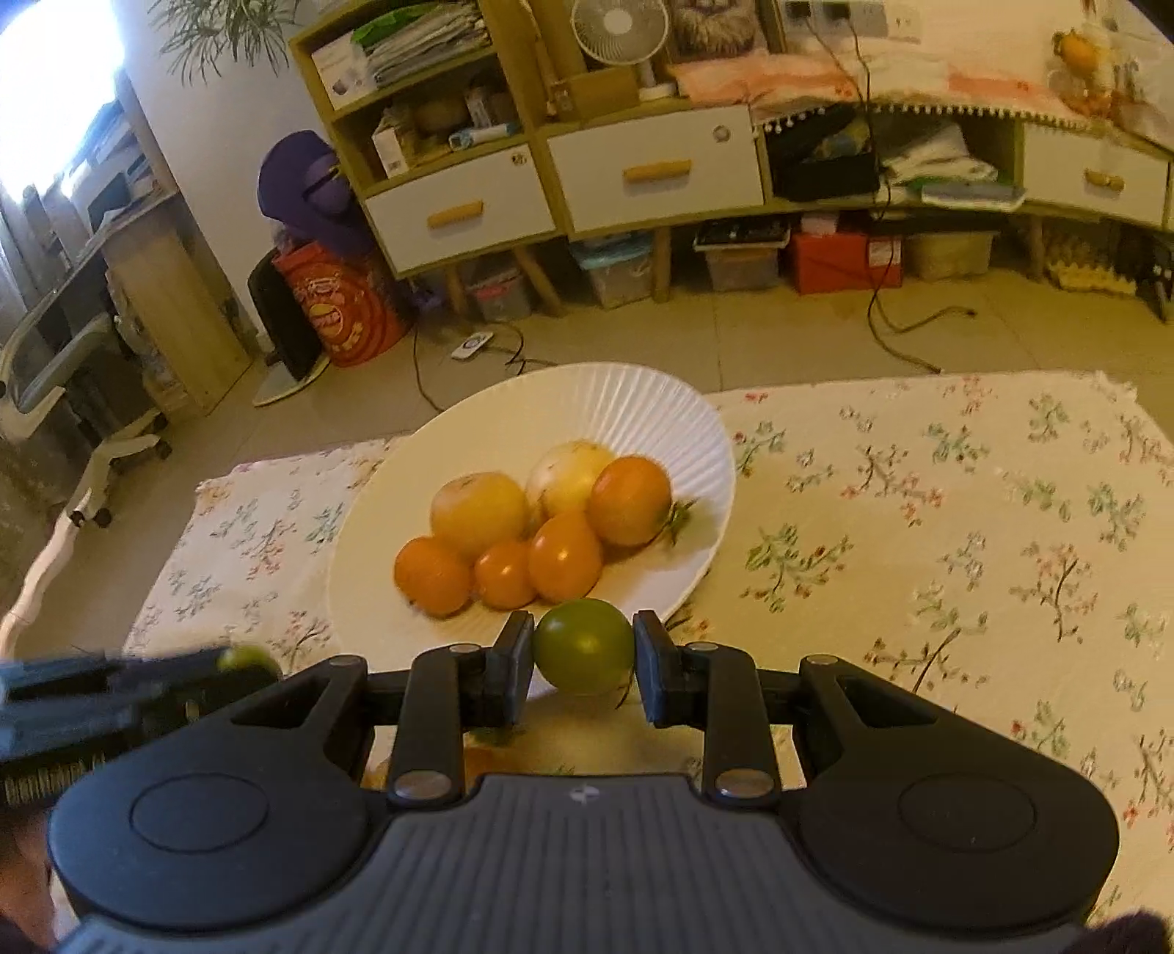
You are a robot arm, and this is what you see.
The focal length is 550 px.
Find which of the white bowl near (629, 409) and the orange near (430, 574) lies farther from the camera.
The white bowl.
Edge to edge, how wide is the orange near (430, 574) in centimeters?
Roughly 3.9 cm.
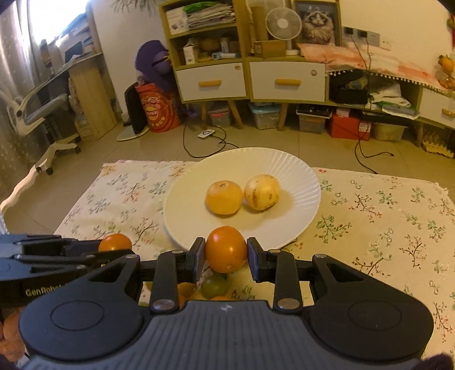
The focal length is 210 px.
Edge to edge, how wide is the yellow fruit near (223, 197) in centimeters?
Roughly 5.0 cm.
